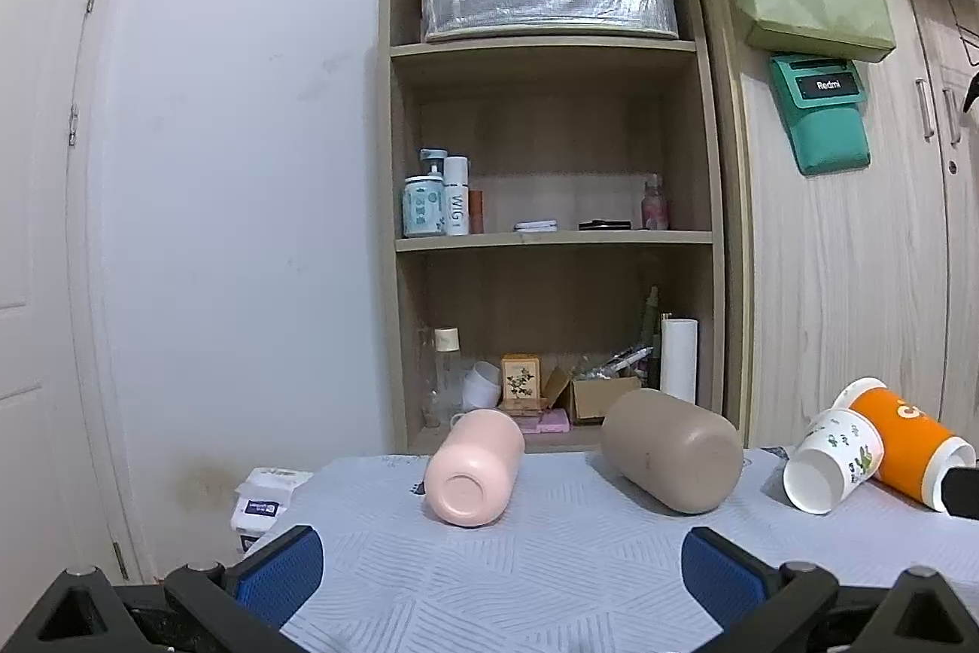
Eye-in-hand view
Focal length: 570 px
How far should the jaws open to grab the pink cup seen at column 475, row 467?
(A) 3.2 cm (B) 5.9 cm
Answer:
(B) 5.9 cm
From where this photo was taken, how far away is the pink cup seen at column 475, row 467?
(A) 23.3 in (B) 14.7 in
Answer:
(B) 14.7 in
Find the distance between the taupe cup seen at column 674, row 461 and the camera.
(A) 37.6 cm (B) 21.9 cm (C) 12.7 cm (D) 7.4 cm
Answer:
(A) 37.6 cm
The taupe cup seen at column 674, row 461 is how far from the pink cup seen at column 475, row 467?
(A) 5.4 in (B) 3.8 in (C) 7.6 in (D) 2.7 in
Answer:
(A) 5.4 in
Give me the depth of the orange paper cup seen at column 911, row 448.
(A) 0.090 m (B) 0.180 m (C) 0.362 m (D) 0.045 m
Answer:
(C) 0.362 m
